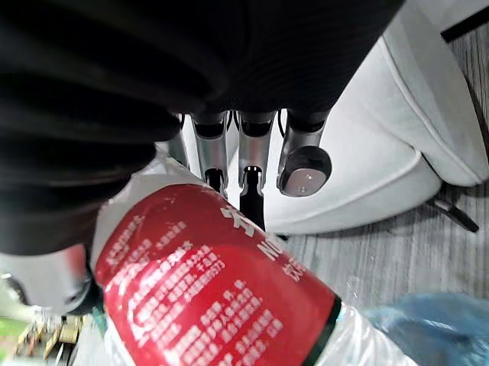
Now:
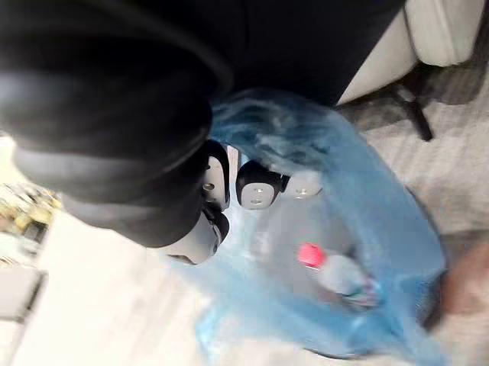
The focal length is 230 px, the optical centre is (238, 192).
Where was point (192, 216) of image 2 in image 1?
on the gripper
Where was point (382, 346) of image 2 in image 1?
out of view
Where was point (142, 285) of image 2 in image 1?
out of view
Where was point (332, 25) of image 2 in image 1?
on the gripper
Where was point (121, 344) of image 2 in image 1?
out of view
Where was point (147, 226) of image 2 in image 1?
on the gripper
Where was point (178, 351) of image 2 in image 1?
out of view
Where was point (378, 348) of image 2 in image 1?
out of view
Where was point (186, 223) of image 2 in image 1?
on the gripper
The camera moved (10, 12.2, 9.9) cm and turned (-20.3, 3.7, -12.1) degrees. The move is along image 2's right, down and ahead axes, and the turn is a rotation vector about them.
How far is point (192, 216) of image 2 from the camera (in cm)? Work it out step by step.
Match in image 1: it moves with the camera, so can't triangulate
Depth by eye ≈ 8.1 cm
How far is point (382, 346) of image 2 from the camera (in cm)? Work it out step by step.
Match in image 1: out of view, so can't triangulate
Depth by eye ≈ 13.6 cm
